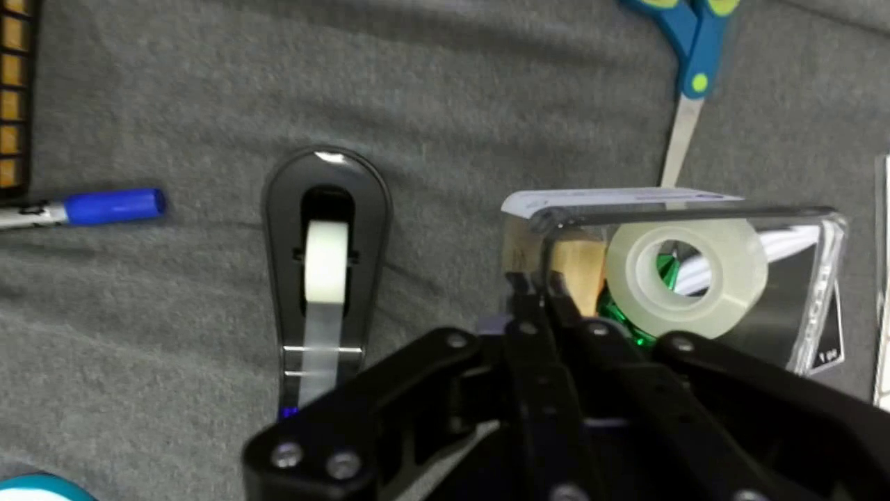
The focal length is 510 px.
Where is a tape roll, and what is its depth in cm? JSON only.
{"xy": [662, 312], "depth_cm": 19.3}
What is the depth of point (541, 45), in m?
0.30
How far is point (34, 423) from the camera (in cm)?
31.5
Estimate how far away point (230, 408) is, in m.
0.34
